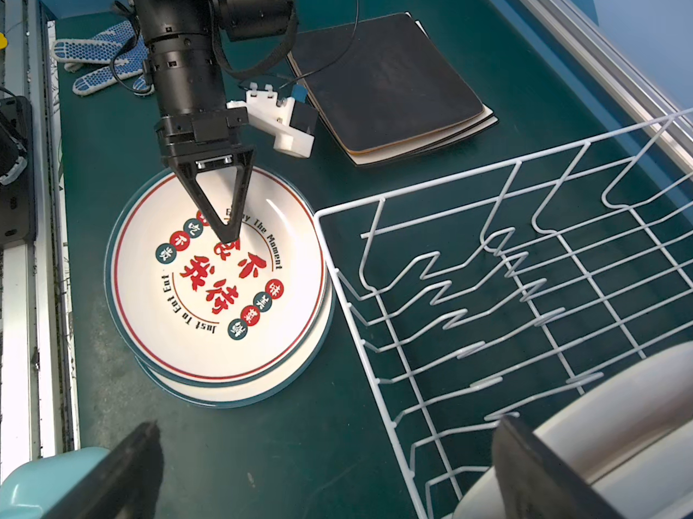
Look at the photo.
Where would you grab the dish rack at <522, 272>, its left or right side, to pull it in toward the middle of the image?
Left.

Would the test x > width / 2 evaluate to true for the dish rack at <522, 272>?
Yes.

